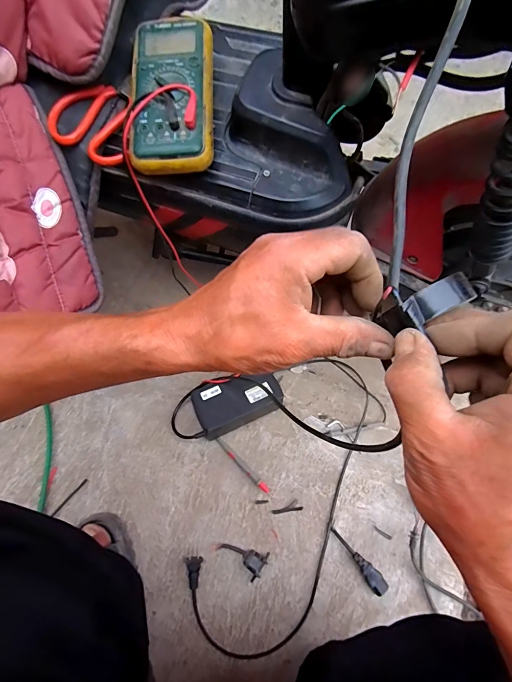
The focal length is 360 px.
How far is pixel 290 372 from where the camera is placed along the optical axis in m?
0.715

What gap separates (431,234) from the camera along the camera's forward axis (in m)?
0.432

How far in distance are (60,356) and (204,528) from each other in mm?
474

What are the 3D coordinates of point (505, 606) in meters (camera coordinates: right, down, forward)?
(0.103, 0.110, 0.147)

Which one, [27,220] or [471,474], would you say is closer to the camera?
[471,474]

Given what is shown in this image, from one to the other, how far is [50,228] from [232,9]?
0.984 meters

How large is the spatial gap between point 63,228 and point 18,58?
0.601 ft

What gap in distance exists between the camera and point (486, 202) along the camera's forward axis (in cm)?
33.3

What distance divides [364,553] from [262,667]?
215 millimetres

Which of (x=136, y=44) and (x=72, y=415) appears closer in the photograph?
(x=136, y=44)

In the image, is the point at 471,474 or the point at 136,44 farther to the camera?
the point at 136,44

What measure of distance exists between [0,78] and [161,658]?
76.5cm

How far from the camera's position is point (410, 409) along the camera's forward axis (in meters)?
0.166

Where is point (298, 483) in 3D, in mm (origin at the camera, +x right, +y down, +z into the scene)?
(73, 244, 610)

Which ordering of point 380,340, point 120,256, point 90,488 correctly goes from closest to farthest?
point 380,340 < point 90,488 < point 120,256

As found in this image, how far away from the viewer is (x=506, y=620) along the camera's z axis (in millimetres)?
147

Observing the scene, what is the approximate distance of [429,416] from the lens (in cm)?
16.1

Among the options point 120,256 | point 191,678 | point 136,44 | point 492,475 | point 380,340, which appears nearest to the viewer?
point 492,475

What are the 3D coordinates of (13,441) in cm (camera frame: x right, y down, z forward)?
(-42.5, 17.6, 62.5)

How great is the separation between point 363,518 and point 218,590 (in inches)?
10.03

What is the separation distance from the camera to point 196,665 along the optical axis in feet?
1.649

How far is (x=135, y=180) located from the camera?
441mm

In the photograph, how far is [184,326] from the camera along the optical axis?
0.689 feet
